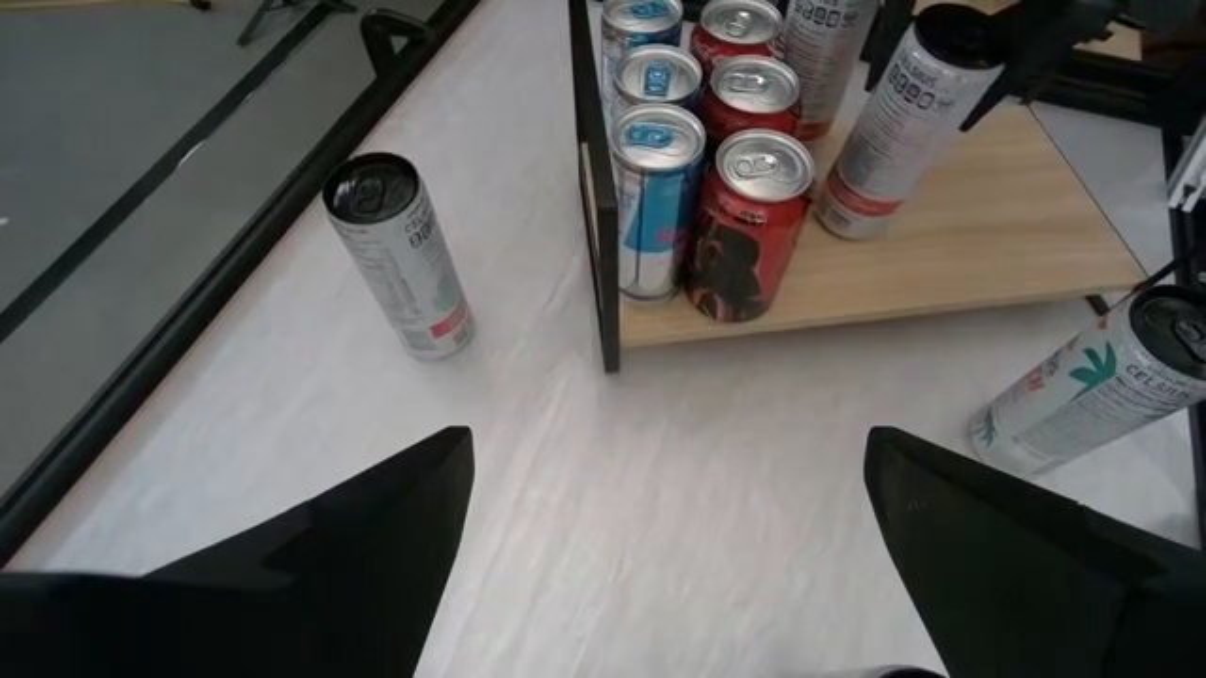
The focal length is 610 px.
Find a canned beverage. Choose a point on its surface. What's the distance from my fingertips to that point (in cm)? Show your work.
Where the fingertips would meet: pixel (664, 451), depth ≈ 11.0 cm
Canned beverage: pixel (374, 194), depth ≈ 33.8 cm
Ahead = object depth - fingertip depth = 33.8 - 11.0 = 22.8 cm
Right of the fingertips ≈ -14.0 cm
Down from the fingertips ≈ -10.2 cm
Distance = √(ahead² + right² + down²) = √(22.8² + (-14.0)² + (-10.2)²) = 28.6 cm
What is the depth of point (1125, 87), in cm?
60.1
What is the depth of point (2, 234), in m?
1.603
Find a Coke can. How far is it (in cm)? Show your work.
Position in the image: (750, 95)
Edge pixels: (700, 107), (798, 87)
Size in pixels = √((798 - 700)² + (107 - 87)²) = 100 px
Real size ≈ 6.1 cm
Distance from the camera = focal length · real size / size in pixels = 610 · 6.1 / 100 = 37.2 cm
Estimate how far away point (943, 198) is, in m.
0.482
